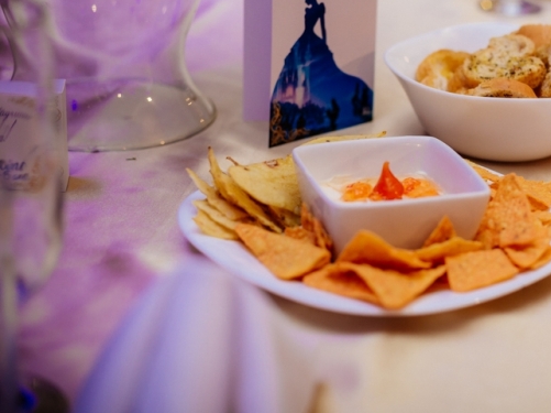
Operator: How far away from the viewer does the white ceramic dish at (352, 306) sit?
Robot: about 0.755 meters
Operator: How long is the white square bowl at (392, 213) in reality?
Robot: about 0.118 meters
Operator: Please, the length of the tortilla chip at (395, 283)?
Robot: about 0.063 meters
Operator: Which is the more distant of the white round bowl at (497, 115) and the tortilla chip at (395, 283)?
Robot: the white round bowl
